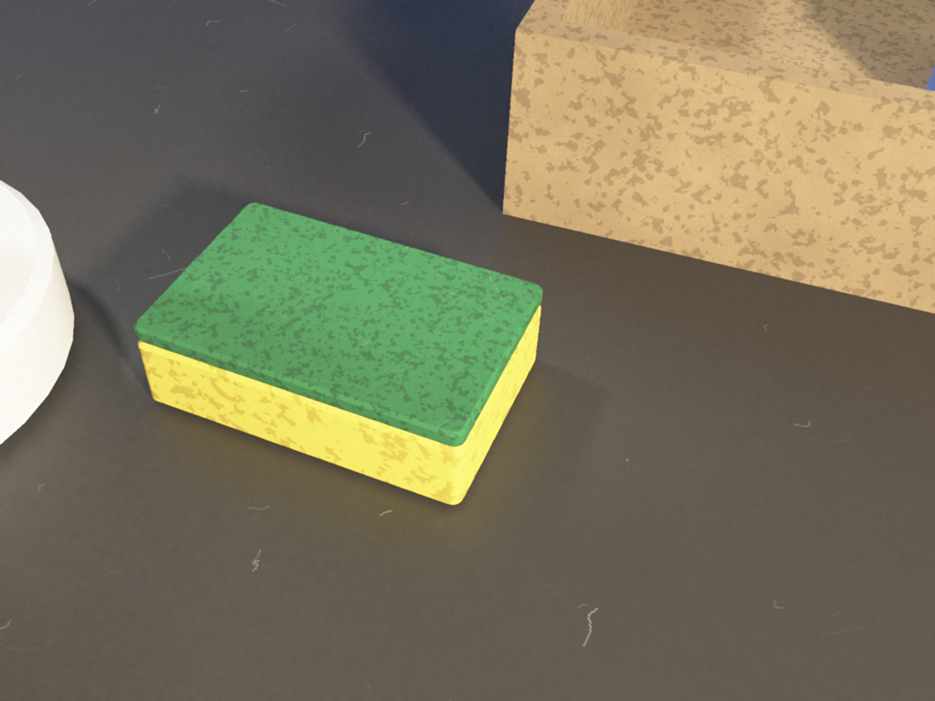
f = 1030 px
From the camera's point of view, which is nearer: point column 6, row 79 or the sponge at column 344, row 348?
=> The sponge at column 344, row 348.
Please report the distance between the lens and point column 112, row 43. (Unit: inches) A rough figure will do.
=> 19 inches.
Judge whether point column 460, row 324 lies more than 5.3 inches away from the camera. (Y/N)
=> Y.
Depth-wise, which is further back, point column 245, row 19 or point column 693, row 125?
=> Point column 245, row 19.
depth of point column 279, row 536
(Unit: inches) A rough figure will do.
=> 11 inches.
